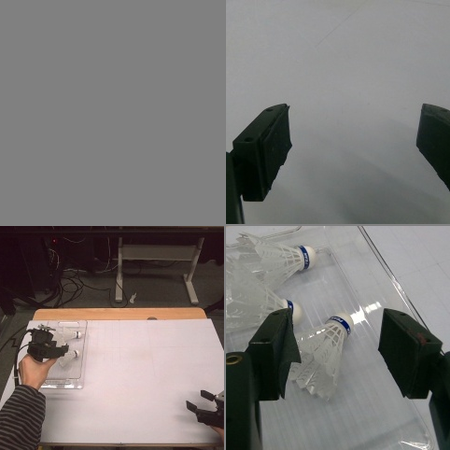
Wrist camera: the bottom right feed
How far away from the viewer does the surface at (358, 405) sit? 19.4 cm.
Depth estimate for the surface at (318, 351), please. 14.7 cm.
Does the surface at (299, 326) fall at a range of less than 10 cm from the camera? No.
At what distance from the camera does the surface at (371, 263) appear? 26.0 cm.
